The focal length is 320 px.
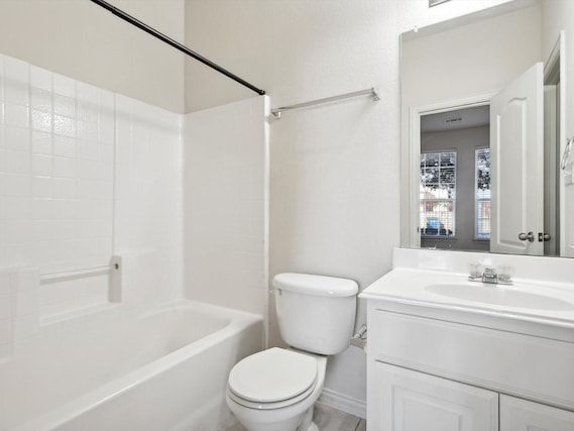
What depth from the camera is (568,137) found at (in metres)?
1.22

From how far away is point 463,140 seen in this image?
4.68ft

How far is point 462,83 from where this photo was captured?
141 cm

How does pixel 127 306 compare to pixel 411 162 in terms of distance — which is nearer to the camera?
pixel 411 162

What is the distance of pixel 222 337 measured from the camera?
1684 millimetres

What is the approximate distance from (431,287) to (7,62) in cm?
212

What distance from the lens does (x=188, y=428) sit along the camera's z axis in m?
1.47

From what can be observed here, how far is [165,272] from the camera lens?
7.23 ft

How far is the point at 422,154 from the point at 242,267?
4.13 ft

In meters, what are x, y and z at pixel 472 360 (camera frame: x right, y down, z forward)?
(0.56, 0.44, 0.95)

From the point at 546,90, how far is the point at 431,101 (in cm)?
43

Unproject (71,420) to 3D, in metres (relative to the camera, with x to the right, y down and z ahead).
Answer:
(-0.70, 0.67, 1.04)

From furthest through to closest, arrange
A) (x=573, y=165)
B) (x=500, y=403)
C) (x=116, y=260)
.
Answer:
(x=116, y=260), (x=573, y=165), (x=500, y=403)

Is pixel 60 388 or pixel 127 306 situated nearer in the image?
pixel 60 388

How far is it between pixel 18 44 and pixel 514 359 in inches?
94.1

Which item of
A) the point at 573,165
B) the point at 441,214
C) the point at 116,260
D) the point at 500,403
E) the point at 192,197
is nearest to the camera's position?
the point at 500,403

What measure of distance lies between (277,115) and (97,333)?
63.5 inches

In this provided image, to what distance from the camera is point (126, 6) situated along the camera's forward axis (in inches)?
79.6

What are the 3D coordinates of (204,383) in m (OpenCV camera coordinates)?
(-0.40, 0.82, 1.55)

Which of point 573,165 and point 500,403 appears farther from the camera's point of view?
point 573,165

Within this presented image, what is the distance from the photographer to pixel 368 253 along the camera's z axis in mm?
1642

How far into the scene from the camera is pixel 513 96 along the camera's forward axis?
1.31m

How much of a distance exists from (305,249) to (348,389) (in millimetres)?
790
